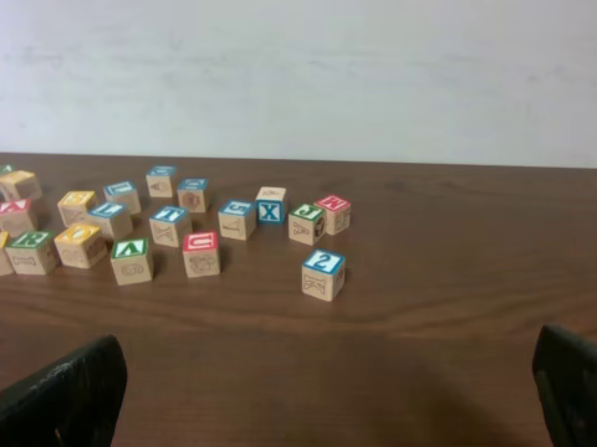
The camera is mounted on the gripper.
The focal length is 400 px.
real distance the surface at x=307, y=338 to the surface at x=401, y=425 (inches) = 3.7
range to the surface at x=401, y=425 (inches) = 10.0
the surface at x=576, y=45–the surface at x=269, y=112 distance (inches) = 16.8
farther from lens, the surface at x=576, y=45 or the surface at x=307, y=338 = surface at x=576, y=45
more distant of the surface at x=127, y=267 / the surface at x=269, y=112 = surface at x=269, y=112
measured depth of the surface at x=469, y=235 (inches) = 17.4
